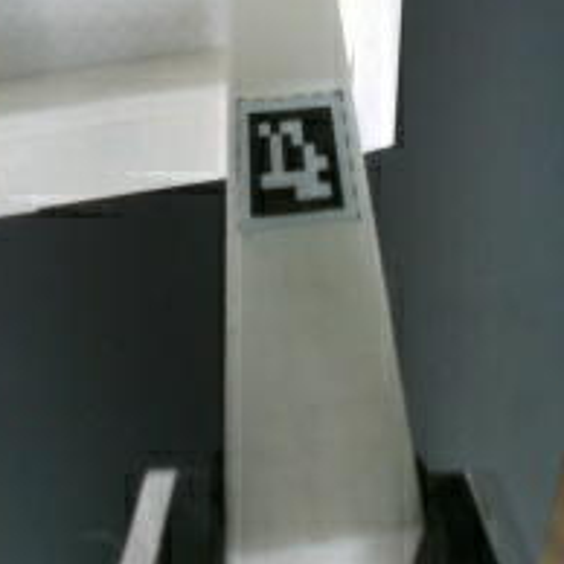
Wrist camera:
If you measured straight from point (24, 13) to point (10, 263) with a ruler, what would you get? Approx. 8.6 centimeters.
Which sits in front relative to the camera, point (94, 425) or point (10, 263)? Point (10, 263).
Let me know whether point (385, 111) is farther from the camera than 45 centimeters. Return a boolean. False
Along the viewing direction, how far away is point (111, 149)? Approx. 21.3 centimeters.
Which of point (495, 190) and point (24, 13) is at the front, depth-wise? Point (24, 13).
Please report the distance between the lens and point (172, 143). Approx. 21.4 centimeters.
